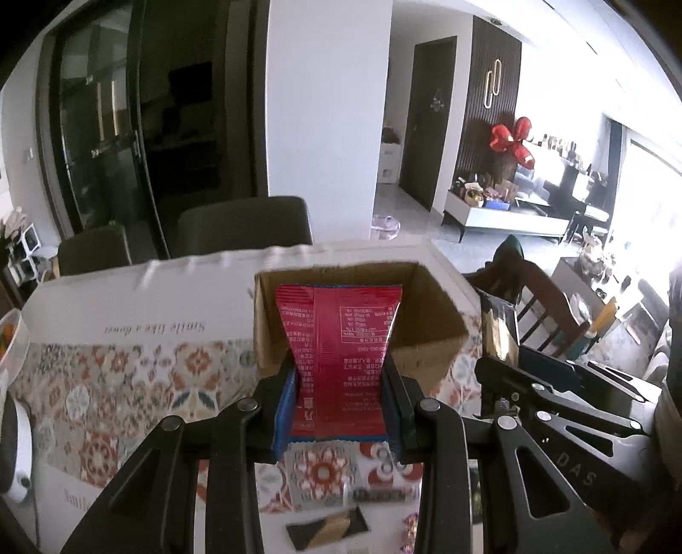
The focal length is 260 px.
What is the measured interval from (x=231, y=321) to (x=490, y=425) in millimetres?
459

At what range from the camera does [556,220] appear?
2297mm

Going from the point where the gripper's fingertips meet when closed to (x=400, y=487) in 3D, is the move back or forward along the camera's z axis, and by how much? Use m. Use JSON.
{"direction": "forward", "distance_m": 0.112}

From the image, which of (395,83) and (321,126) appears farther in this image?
(395,83)

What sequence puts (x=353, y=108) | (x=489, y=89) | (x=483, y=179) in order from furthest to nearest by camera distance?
(x=483, y=179), (x=489, y=89), (x=353, y=108)

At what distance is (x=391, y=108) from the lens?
307.7 cm

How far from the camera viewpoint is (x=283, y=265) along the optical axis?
59.5 centimetres

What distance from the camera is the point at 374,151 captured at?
1237 millimetres

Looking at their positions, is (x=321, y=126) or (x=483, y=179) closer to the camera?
(x=321, y=126)

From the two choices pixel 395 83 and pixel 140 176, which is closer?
pixel 140 176

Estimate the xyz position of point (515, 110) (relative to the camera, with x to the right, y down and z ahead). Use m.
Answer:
(1.782, -1.807, 1.711)

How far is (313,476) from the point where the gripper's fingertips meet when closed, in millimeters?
239

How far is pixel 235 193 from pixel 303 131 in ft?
1.88

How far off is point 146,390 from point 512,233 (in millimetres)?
3309

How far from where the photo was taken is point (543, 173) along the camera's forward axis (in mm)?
2219

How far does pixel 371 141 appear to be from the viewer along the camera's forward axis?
3.916 ft

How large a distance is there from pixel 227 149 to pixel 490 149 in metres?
2.34

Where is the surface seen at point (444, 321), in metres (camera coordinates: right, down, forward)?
(0.136, 0.041, 0.314)

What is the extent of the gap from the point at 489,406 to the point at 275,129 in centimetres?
130.8

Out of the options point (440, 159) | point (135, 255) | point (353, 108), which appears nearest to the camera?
point (353, 108)

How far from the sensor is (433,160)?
98.39 inches

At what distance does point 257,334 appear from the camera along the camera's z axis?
248mm

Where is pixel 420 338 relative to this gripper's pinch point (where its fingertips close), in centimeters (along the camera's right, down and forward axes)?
(12.4, 3.8, 24.7)

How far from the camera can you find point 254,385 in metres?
0.36

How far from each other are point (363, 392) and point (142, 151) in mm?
1605

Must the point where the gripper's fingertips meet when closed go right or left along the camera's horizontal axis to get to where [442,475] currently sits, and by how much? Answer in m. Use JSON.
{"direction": "right", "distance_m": 0.026}

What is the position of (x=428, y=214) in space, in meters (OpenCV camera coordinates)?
(1.002, -0.844, 2.713)
